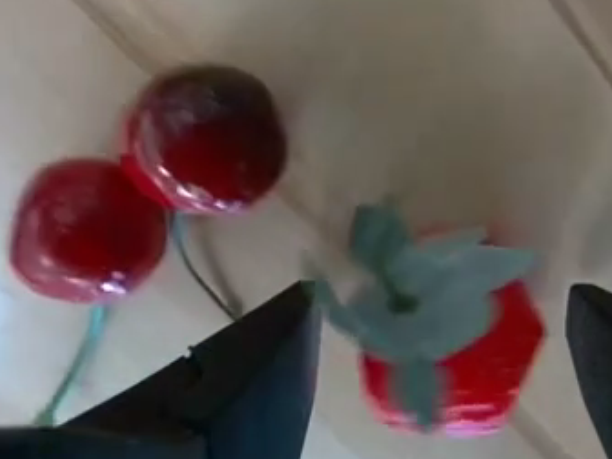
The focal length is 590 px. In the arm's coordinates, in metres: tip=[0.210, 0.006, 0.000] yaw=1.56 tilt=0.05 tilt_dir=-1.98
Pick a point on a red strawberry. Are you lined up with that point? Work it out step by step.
Red strawberry: at (454, 334)
Where the gripper would land: (447, 307)
Error right in the image ≈ 0.001 m
Error up in the image ≈ -0.003 m
Image right, in the arm's axes = (cos(yaw), sin(yaw)) = (cos(1.56), sin(1.56)) = (0.011, 1.000)
Image up, in the arm's axes = (-sin(yaw), cos(yaw)) = (-1.000, 0.011)
Move = error right × image right + error up × image up = 0.001 × (0.011, 1.000) + (-0.003) × (-1.000, 0.011) = (0.003, 0.001) m
Target = tip + move = (0.210, 0.006) + (0.003, 0.001) = (0.213, 0.007) m
Distance to move = √(0.003² + 0.001²) = 0.003 m
Lined up (within 0.02 m)? 0.003 < 0.02, so yes
